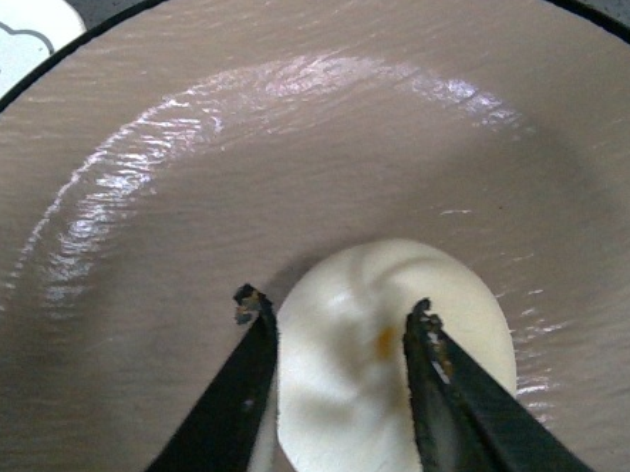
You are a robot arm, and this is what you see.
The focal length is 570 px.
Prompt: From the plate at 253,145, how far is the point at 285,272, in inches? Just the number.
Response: 1.6

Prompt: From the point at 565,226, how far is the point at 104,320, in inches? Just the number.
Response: 4.9

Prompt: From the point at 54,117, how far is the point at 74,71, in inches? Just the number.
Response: 0.6

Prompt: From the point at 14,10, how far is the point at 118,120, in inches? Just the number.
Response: 4.9

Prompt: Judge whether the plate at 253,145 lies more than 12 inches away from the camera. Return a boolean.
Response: False

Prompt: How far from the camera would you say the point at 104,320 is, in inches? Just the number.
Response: 6.1

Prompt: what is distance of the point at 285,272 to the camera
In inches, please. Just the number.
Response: 6.3

